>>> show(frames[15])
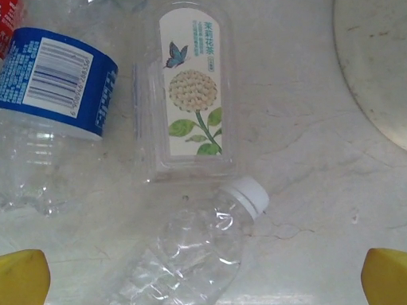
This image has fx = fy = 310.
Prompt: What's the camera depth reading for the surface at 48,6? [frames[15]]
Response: It's 16.4 cm away.

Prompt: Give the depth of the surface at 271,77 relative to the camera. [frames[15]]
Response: Roughly 23.2 cm.

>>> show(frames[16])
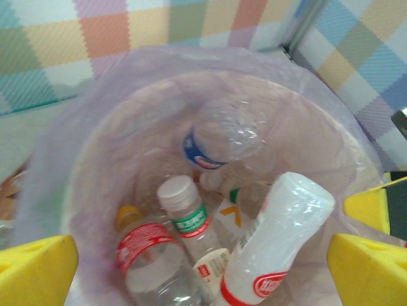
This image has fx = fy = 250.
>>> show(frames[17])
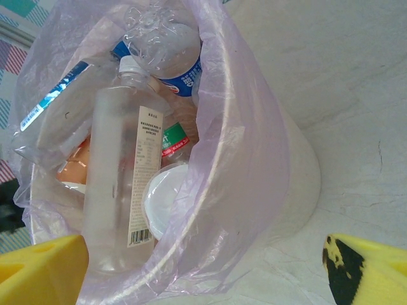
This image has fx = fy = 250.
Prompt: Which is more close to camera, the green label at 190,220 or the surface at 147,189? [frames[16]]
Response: The green label at 190,220 sits closer.

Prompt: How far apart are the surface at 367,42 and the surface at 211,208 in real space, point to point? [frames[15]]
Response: I'd say 15.5 cm.

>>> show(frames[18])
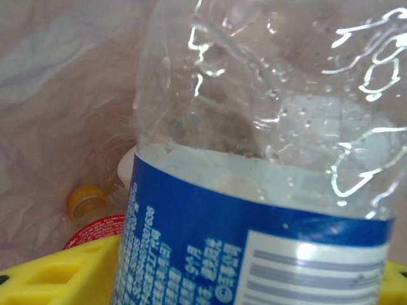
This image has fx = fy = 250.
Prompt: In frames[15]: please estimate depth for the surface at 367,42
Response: Estimated at 21.1 cm.

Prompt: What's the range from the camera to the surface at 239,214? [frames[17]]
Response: Around 14.3 cm.

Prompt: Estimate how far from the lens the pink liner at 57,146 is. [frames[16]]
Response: Somewhere near 16.0 cm.

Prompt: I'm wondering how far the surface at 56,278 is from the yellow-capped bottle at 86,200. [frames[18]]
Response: Looks like 15.7 cm.

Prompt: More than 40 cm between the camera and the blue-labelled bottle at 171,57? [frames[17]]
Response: no

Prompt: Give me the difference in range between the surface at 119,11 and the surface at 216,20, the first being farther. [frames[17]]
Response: Depth difference is 10.2 cm.

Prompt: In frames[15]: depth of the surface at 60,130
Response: Approximately 16.3 cm.

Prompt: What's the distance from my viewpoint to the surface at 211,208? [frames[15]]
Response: The surface at 211,208 sits about 21.4 cm away.

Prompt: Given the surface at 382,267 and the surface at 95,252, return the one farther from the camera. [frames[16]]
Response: The surface at 95,252 sits farther back.

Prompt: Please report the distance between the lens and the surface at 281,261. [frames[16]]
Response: It's roughly 22.5 cm from the lens.

